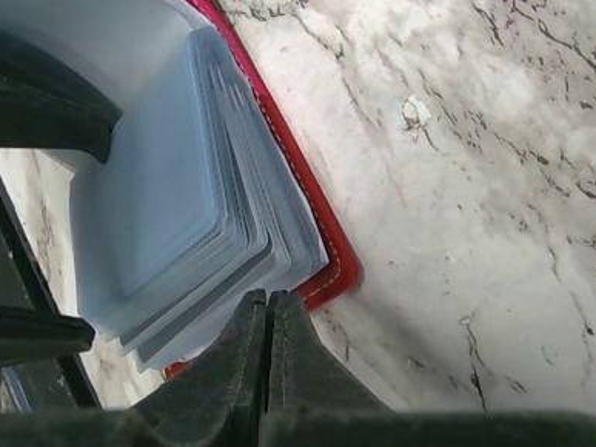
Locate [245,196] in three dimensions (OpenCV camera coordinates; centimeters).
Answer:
(-1.3, -0.7, 15.2)

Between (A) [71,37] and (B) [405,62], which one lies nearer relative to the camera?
(B) [405,62]

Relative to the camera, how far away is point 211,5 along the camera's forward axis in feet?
0.57

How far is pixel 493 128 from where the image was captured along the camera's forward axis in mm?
126

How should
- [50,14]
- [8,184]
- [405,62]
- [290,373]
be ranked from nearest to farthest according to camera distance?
[290,373] < [405,62] < [50,14] < [8,184]

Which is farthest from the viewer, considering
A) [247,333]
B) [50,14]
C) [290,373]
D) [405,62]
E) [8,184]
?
[8,184]

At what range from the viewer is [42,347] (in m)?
0.17

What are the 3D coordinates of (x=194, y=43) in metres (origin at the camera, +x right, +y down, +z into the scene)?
(-0.028, -0.048, 0.162)

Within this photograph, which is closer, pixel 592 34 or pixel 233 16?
pixel 592 34

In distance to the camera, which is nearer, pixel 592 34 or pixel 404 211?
pixel 592 34

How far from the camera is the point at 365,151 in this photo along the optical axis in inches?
5.90

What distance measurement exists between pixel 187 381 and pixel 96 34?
0.397 ft

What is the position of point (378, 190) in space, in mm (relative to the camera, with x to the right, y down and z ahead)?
(20, -8, 150)

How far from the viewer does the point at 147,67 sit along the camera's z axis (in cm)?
17.6

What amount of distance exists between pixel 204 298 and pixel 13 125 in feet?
0.28

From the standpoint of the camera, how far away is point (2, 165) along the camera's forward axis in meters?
0.30

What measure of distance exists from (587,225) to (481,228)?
0.074ft

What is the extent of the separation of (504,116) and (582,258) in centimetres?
3.3

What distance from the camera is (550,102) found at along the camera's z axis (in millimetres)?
117

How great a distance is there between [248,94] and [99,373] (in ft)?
0.56

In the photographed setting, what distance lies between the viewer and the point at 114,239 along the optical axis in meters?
0.20

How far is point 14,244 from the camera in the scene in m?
0.33

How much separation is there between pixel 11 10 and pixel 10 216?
0.629 ft
